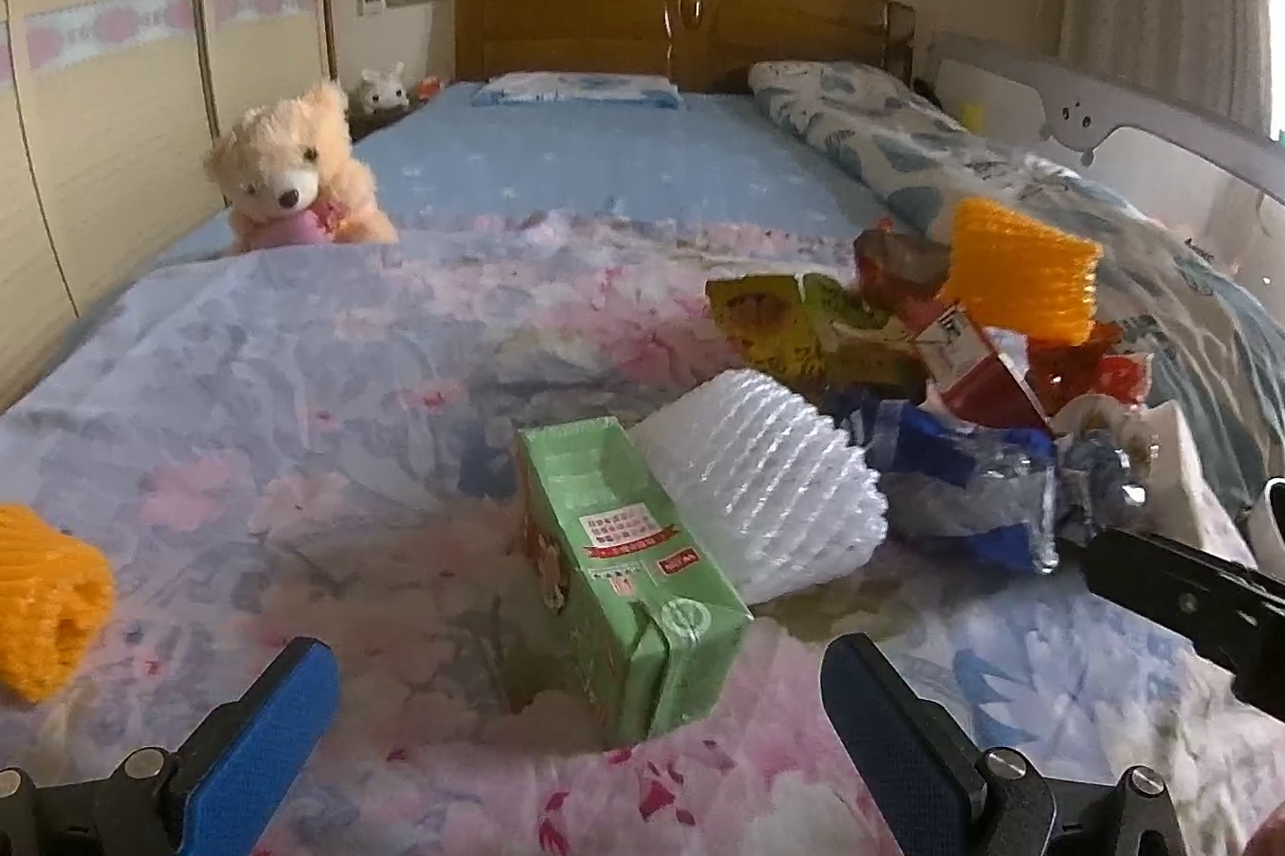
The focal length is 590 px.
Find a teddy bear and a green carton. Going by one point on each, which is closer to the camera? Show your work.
Teddy bear: at (288, 169), depth ≈ 41.0 cm
Green carton: at (632, 571), depth ≈ 13.6 cm
Comparison: 13.6 < 41.0
Answer: green carton
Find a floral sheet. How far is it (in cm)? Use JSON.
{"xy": [374, 456], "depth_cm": 23.9}
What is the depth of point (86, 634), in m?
0.15
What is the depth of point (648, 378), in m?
0.28
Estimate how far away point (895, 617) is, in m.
0.17
